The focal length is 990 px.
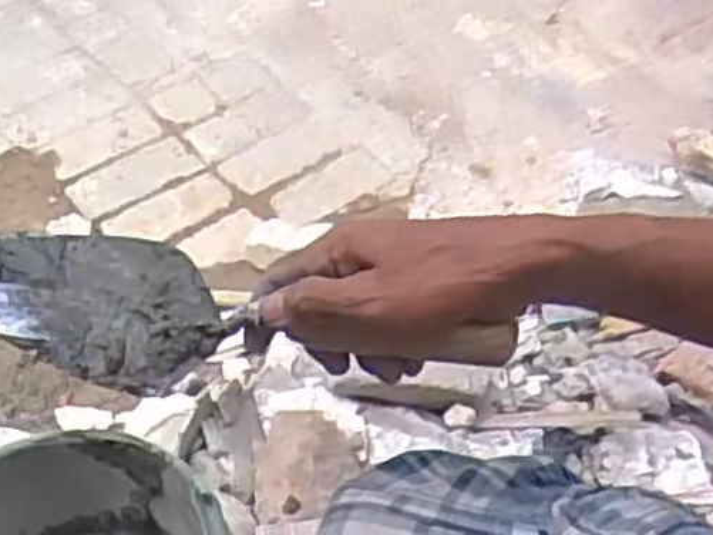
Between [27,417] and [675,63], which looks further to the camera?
[675,63]

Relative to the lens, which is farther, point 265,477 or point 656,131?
point 656,131

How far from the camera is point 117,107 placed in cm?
154.1

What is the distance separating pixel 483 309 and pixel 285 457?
521 millimetres

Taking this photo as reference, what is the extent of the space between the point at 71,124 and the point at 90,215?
20.5 centimetres

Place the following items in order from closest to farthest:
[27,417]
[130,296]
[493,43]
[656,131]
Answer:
[130,296], [27,417], [656,131], [493,43]

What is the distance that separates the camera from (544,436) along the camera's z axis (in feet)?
3.20

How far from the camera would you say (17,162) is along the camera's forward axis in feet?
4.80

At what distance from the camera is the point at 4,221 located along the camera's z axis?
1375 millimetres

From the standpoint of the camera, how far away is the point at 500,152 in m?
1.47

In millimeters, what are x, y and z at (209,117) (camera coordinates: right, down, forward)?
(-227, -233, 1533)

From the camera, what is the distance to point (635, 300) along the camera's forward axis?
19.47 inches

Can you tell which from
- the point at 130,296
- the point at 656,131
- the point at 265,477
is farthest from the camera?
the point at 656,131

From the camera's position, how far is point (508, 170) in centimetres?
145.0

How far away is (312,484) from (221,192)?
1.958ft

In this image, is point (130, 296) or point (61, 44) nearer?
point (130, 296)

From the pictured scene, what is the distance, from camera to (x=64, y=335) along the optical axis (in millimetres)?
531

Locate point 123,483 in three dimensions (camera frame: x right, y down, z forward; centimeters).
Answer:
(-19.0, 17.5, 80.0)

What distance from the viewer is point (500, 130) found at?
1498mm

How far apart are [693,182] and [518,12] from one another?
1.586 feet

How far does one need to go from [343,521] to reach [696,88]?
1170 mm

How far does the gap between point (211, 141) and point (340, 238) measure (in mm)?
1030

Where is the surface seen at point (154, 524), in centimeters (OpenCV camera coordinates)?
(-16.4, 20.8, 79.8)
